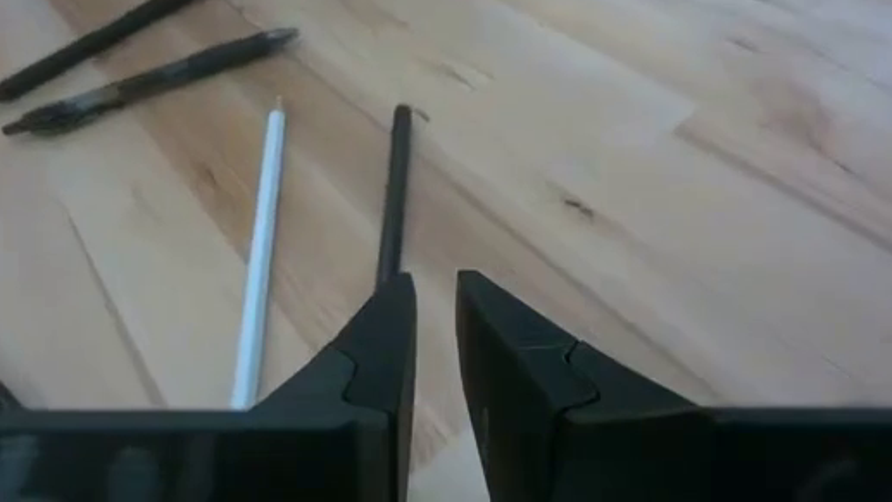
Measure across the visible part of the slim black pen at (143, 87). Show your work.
Physical size ≈ 14.0 cm
Endpoints: (11, 134), (297, 34)
Size in the image = √((297 − 11)² + (134 − 34)²) = 303 px
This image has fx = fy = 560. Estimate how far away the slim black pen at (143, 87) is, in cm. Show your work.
Depth = focal length × physical size ÷ size in the image = 560 × 14.0 ÷ 303 = 25.9 cm
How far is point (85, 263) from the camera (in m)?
0.208
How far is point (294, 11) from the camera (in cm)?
29.9
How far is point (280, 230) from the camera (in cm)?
20.7
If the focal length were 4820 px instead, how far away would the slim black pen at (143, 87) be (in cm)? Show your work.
Depth = focal length × physical size ÷ size in the image = 4820 × 14.0 ÷ 303 = 222.7 cm
